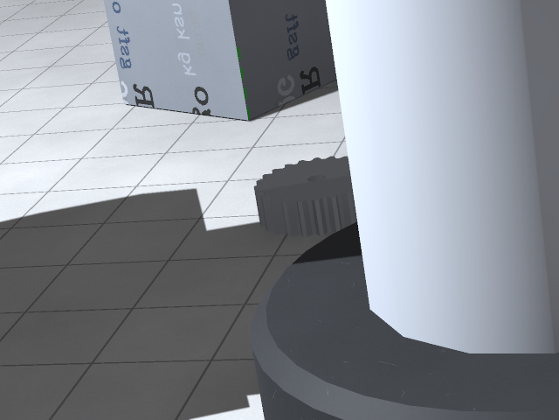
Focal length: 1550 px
**Question:** Length of the straight line joining the gear located at (307,198) and the spot at pixel (353,152)?
[A] 10.2 cm
[B] 15.3 cm
**Answer:** B

**Question:** The spot at pixel (363,242) to the spot at pixel (424,54), how far?
[A] 11.7 cm
[B] 5.3 cm
**Answer:** B

**Question:** Depth difference? the spot at pixel (307,181) vs. the spot at pixel (424,54).
[A] 38.4 cm
[B] 19.7 cm
**Answer:** B

**Question:** Compute the depth difference, the spot at pixel (224,334) minus the spot at pixel (353,152).
[A] 9.9 cm
[B] 5.5 cm
**Answer:** A

**Question:** I want to know how far the spot at pixel (82,352) is from the spot at pixel (329,111).
[A] 10.2 cm
[B] 2.7 cm
[C] 19.8 cm
[D] 5.3 cm
**Answer:** C

**Question:** Give me the depth of the spot at pixel (329,111).
[A] 103.5 cm
[B] 58.6 cm
**Answer:** B

**Question:** Please determine how far apart the spot at pixel (307,181) and the spot at pixel (224,334) are.
[A] 57.7 cm
[B] 8.4 cm
[C] 15.9 cm
[D] 30.3 cm
**Answer:** B

**Question:** camera to the gear located at (307,198) distance pls
[A] 46.9 cm
[B] 95.9 cm
**Answer:** A

